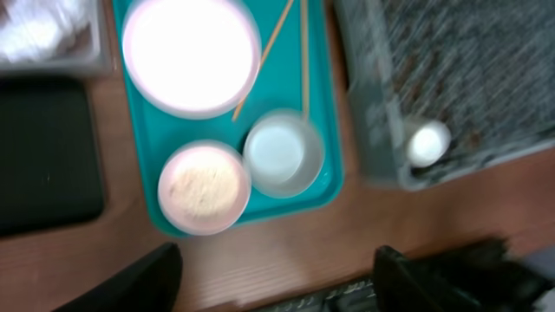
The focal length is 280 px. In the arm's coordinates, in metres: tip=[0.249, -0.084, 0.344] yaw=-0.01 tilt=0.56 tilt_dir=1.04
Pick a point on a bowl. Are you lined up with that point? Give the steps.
Bowl: pixel (206, 159)
Going straight down, the gripper lands at: (209, 185)
Gap right in the image ≈ -0.005 m
Gap up in the image ≈ 0.037 m
Image right, in the arm's axes = (cos(yaw), sin(yaw)) = (cos(-0.01), sin(-0.01)) = (1.000, -0.010)
Image up, in the arm's axes = (-sin(yaw), cos(yaw)) = (0.010, 1.000)
Move = gap right * image right + gap up * image up = -0.005 * (1.000, -0.010) + 0.037 * (0.010, 1.000) = (-0.005, 0.037) m
New position = tip + move = (0.249, -0.084) + (-0.005, 0.037) = (0.244, -0.047) m
Distance to move = sqrt((-0.005)^2 + 0.037^2) = 0.037 m
Lined up (within 0.02 m)? 0.037 >= 0.02, so no
